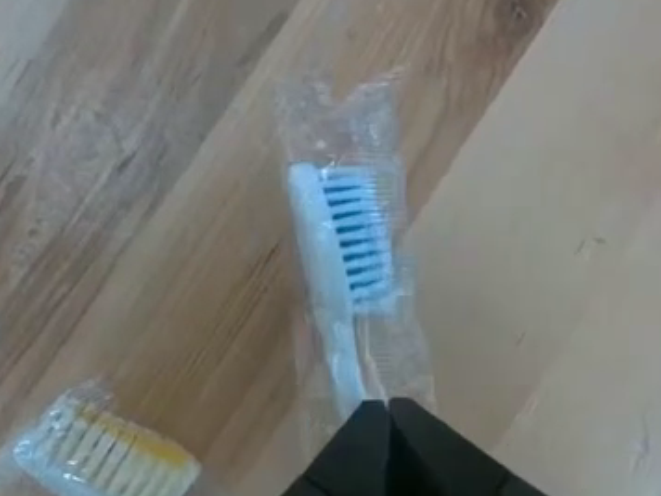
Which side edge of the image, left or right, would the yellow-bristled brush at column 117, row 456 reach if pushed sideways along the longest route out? Right
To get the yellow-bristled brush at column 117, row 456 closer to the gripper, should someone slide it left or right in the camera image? Right
